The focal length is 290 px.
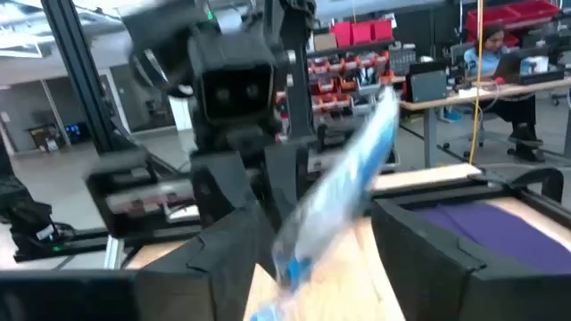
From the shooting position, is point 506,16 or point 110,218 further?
point 506,16

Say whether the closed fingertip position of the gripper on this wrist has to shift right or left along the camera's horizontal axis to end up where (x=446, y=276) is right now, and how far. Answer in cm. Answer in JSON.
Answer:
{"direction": "right", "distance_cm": 2.5}

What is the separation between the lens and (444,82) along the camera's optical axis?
193.1 cm

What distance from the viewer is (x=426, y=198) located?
540 millimetres

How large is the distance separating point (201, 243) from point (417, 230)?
0.056 metres

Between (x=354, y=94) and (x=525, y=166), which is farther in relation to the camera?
(x=525, y=166)

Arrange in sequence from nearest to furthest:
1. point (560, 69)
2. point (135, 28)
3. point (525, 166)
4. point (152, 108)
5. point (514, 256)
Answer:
point (135, 28) → point (514, 256) → point (560, 69) → point (525, 166) → point (152, 108)

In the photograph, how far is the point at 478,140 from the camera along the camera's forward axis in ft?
10.135

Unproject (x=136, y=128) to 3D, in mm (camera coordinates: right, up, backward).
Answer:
(-2489, 542, -4740)

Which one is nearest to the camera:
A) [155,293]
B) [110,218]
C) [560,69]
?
[155,293]

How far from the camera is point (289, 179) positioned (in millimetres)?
171

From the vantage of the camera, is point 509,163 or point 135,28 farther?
point 509,163

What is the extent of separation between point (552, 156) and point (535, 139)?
0.600ft

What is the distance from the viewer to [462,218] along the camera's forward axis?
1.585 feet

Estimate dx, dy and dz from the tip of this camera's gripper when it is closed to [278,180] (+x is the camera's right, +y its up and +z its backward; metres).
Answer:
(-0.015, 0.007, -0.060)

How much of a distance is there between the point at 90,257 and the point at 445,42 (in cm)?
495.7

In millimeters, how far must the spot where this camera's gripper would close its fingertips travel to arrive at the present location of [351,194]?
15

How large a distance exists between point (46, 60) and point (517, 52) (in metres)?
6.176

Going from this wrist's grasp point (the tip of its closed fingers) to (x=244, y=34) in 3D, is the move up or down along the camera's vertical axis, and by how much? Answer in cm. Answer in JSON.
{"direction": "up", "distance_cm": 10.1}

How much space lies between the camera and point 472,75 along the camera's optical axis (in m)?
2.344

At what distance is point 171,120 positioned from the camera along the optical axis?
4.785 m

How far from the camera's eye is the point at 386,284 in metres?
0.379

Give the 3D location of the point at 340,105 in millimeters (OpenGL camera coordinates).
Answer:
(385, 403, -2076)

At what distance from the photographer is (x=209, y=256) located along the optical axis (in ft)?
0.206

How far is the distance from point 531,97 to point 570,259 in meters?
2.696

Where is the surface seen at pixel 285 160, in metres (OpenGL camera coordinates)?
(-0.001, 0.001, -0.179)

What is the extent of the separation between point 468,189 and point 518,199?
78mm
